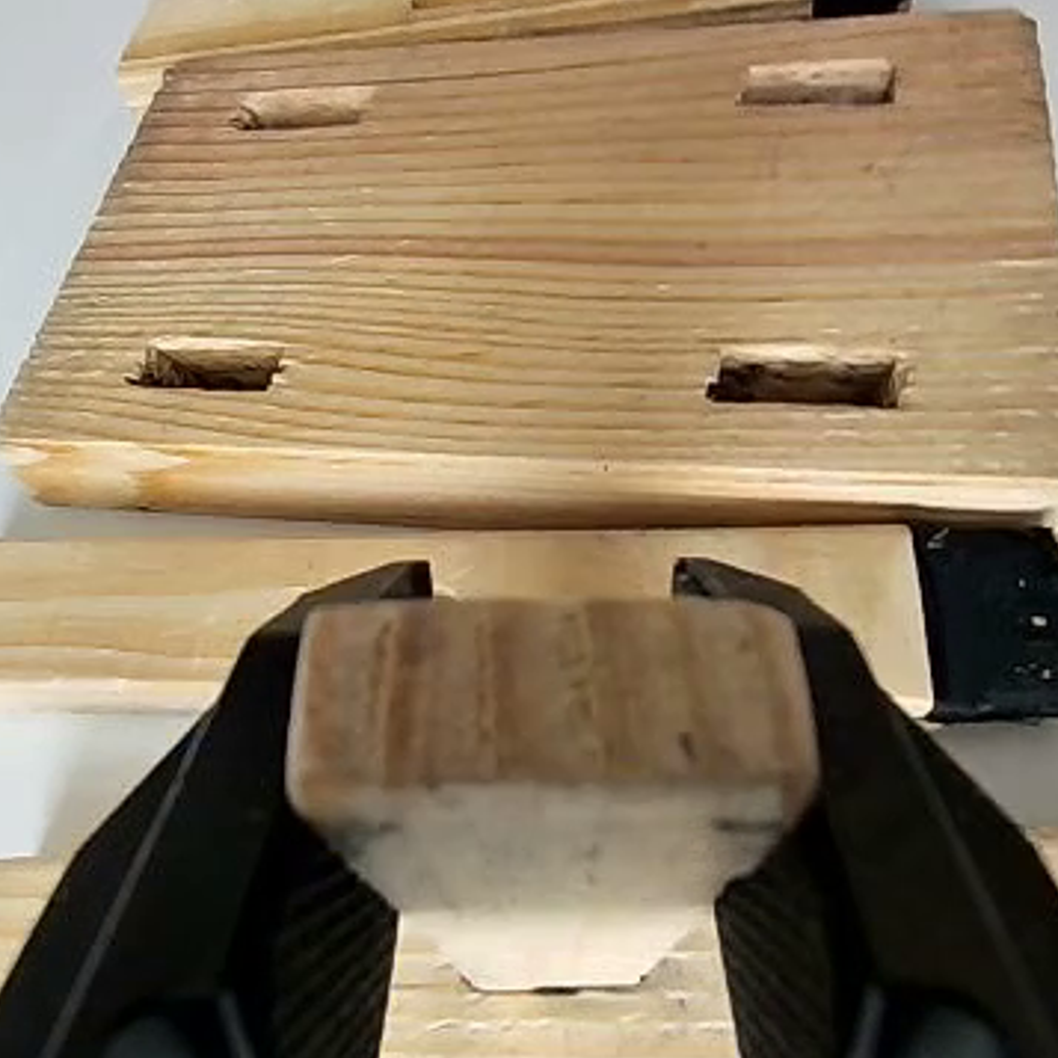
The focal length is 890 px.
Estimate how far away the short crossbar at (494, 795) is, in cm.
5.9
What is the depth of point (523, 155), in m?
0.212
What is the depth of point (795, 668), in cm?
6.3
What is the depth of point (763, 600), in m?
0.084
